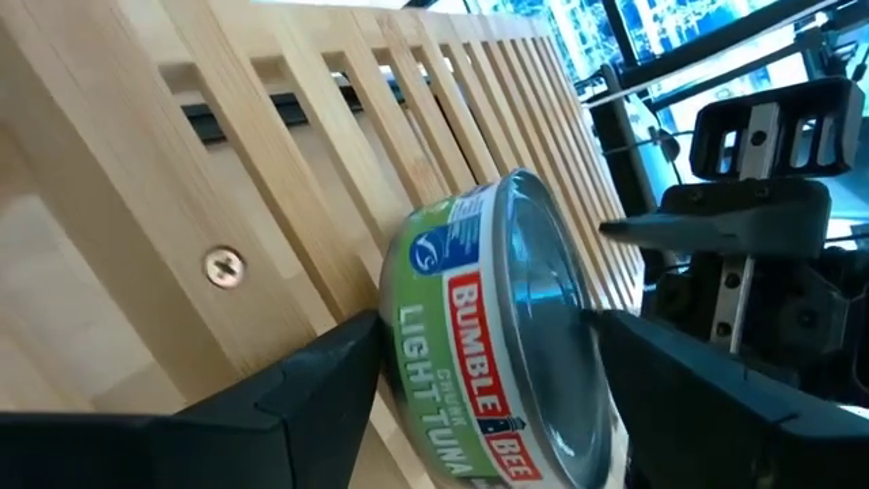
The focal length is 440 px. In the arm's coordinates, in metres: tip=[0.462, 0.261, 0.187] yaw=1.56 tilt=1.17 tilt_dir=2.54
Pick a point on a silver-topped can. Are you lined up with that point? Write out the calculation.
Silver-topped can: at (496, 371)
Going straight down, the gripper lands at: (479, 325)
Offset right in the image: about -0.015 m (as if seen from straight overhead; perspective puts the point's pixel right of the landing spot)
Offset up in the image: about -0.016 m
Image right, in the arm's axes = (cos(yaw), sin(yaw)) = (cos(1.56), sin(1.56)) = (0.011, 1.000)
Image up, in the arm's axes = (-sin(yaw), cos(yaw)) = (-1.000, 0.011)
Move = offset right * image right + offset up * image up = -0.015 * (0.011, 1.000) + (-0.016) * (-1.000, 0.011) = (0.016, -0.015) m
Target = tip + move = (0.462, 0.261) + (0.016, -0.015) = (0.478, 0.246) m
Distance to move = sqrt(0.016^2 + (-0.015)^2) = 0.022 m
Lined up (within 0.02 m)? 0.022 >= 0.02, so no
